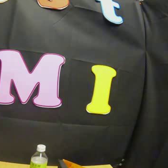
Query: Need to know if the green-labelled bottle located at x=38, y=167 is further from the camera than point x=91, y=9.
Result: No
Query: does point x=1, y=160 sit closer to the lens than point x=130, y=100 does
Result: Yes
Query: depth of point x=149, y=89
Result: Maybe 38.4 inches.
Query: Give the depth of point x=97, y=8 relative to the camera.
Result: The depth is 36.0 inches.
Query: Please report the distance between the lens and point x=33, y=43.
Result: It's about 28.5 inches away.
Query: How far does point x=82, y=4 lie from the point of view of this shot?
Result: Point x=82, y=4 sits about 34.3 inches away.
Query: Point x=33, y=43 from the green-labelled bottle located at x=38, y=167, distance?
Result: Approximately 24.7 inches.
